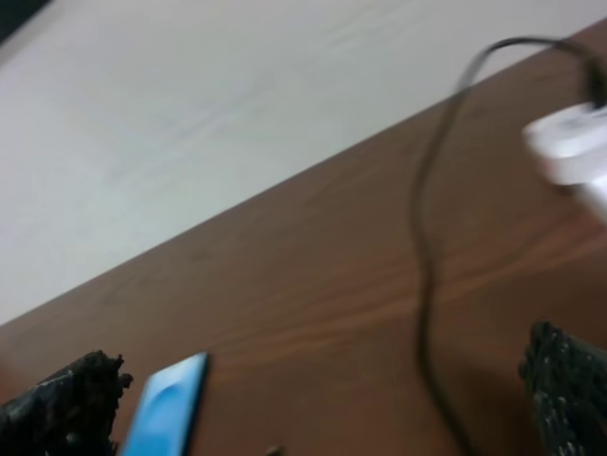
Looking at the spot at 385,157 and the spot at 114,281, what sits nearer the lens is the spot at 385,157.
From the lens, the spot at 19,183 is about 0.659 metres away.
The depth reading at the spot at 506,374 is 0.236 metres.
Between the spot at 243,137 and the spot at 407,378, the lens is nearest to the spot at 407,378.
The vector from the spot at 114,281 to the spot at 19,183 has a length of 0.219 metres.
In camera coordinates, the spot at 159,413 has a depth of 0.354 metres.
